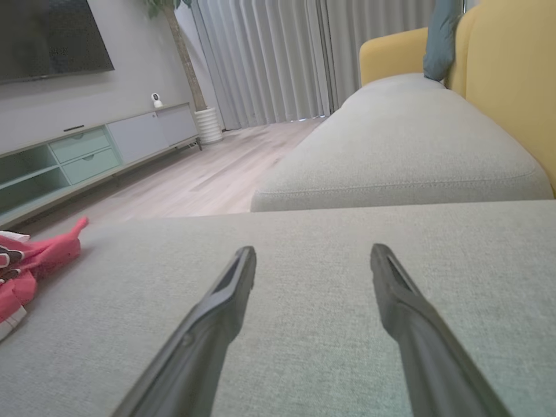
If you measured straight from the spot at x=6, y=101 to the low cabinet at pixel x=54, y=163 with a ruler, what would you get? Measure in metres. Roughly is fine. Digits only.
0.5

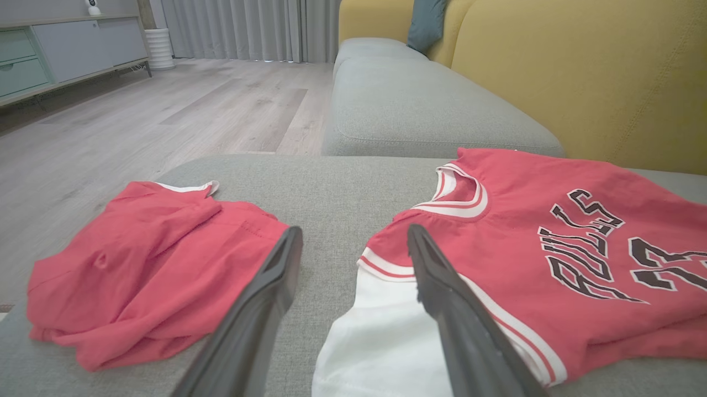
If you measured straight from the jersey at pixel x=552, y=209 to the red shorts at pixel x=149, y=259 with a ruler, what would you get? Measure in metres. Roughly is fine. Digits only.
0.4

